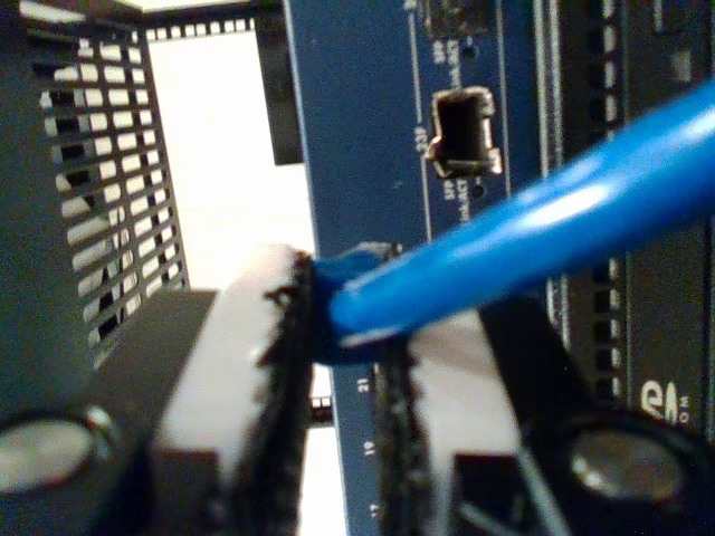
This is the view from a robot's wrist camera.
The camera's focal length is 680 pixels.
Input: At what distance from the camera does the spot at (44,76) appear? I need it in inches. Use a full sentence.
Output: The spot at (44,76) lies at roughly 14.2 inches from the camera.
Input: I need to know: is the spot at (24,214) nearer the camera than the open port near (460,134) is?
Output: No.
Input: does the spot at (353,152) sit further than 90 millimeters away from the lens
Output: Yes.
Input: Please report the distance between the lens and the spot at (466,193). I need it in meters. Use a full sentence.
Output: The camera is separated from the spot at (466,193) by 0.133 meters.
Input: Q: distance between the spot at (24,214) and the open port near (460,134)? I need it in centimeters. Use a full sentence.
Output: Taking depth into account, the spot at (24,214) and the open port near (460,134) are 27.0 centimeters apart.
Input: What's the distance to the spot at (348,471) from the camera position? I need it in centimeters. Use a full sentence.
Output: The spot at (348,471) is at a depth of 14.9 centimeters.
